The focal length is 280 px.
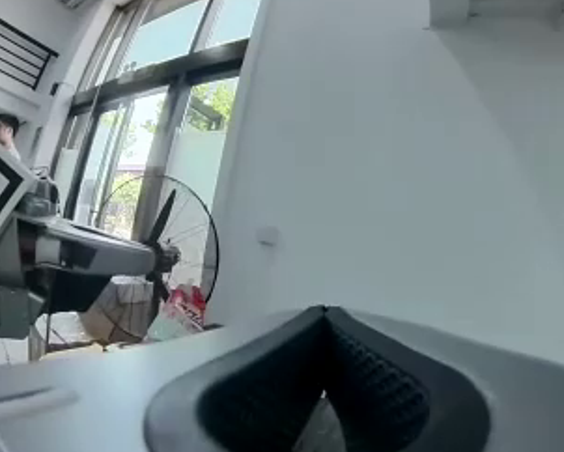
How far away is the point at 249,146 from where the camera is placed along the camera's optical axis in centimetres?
147.8

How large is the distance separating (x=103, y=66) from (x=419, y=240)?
14.670 ft

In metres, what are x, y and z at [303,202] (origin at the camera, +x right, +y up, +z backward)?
(0.097, 0.105, -1.294)

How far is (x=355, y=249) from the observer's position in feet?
3.803

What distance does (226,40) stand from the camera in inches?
83.35

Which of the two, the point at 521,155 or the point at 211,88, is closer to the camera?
the point at 521,155

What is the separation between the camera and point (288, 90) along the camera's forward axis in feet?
4.590

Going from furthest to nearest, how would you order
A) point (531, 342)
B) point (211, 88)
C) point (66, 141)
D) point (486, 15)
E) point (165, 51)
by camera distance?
1. point (66, 141)
2. point (165, 51)
3. point (211, 88)
4. point (486, 15)
5. point (531, 342)

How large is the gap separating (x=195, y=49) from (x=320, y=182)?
1.915 m

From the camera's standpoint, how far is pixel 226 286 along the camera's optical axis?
4.770ft

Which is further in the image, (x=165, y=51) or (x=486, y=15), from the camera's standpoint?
(x=165, y=51)

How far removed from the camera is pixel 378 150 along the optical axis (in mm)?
1143

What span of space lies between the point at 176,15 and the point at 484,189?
3.446m

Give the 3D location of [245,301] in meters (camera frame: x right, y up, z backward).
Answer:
(-0.178, -0.367, -1.395)

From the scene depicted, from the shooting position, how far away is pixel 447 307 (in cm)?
96.6

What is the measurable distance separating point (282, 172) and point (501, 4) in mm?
1370

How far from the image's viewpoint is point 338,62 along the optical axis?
127.1 centimetres

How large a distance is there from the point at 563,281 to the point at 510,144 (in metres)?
0.575

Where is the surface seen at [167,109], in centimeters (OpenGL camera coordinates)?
(-99.9, 94.9, -222.8)

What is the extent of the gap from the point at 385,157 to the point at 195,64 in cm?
188.0

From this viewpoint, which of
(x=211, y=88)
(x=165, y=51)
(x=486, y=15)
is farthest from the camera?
(x=165, y=51)

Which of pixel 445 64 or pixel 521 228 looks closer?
pixel 521 228

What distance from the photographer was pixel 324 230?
1.234 metres
